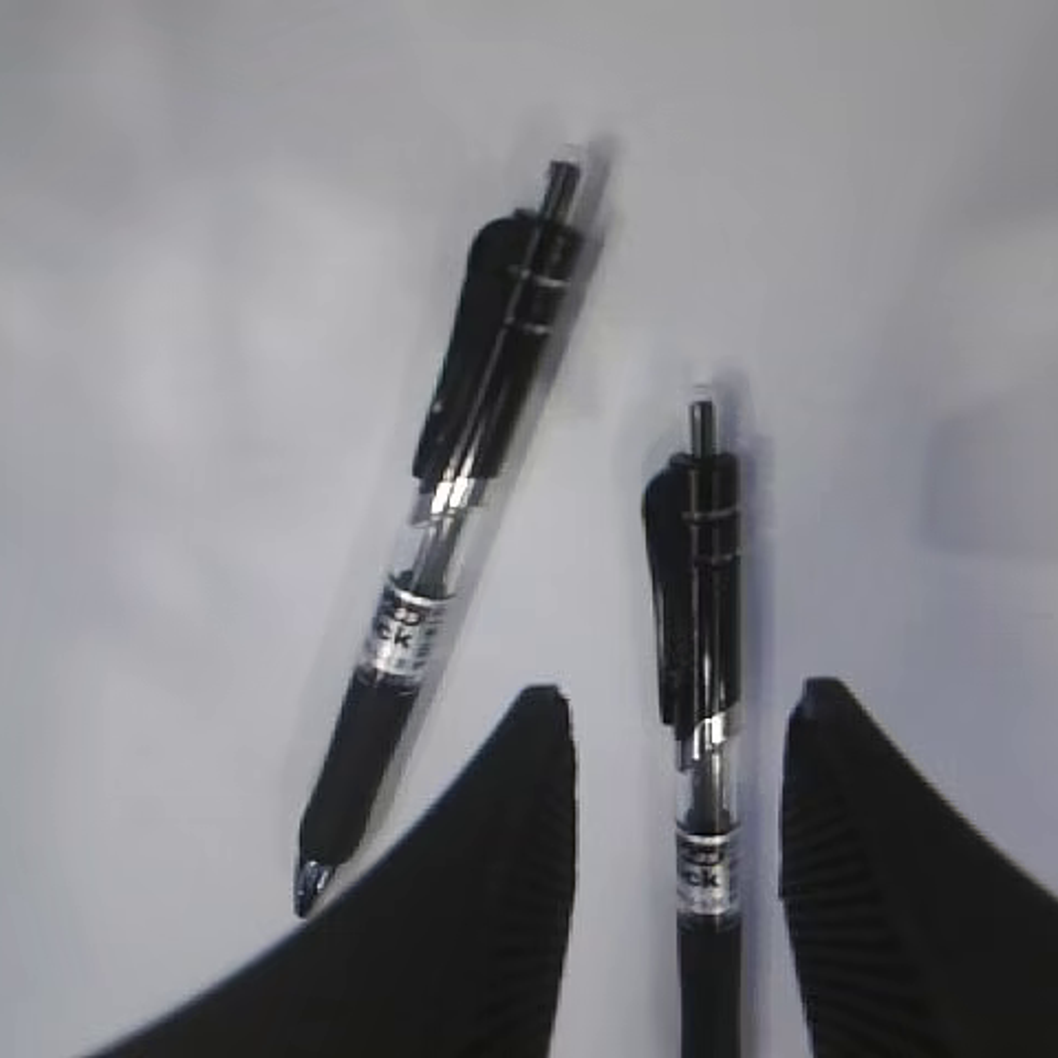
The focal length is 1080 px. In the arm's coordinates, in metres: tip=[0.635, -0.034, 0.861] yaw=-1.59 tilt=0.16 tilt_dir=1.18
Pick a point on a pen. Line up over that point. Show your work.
Pen: pixel (523, 254)
Going straight down, the gripper lands at: (714, 522)
Error right in the image ≈ -0.031 m
Error up in the image ≈ 0.040 m
Image right, in the arm's axes = (cos(yaw), sin(yaw)) = (cos(-1.59), sin(-1.59)) = (-0.019, -1.000)
Image up, in the arm's axes = (-sin(yaw), cos(yaw)) = (1.000, -0.019)
Move = error right * image right + error up * image up = -0.031 * (-0.019, -1.000) + 0.040 * (1.000, -0.019) = (0.041, 0.030) m
Goal = tip + move = (0.635, -0.034) + (0.041, 0.030) = (0.676, -0.004) m
Distance to move = sqrt(0.041^2 + 0.030^2) = 0.051 m
Lined up before the move (within 0.02 m)? 0.051 >= 0.02, so no
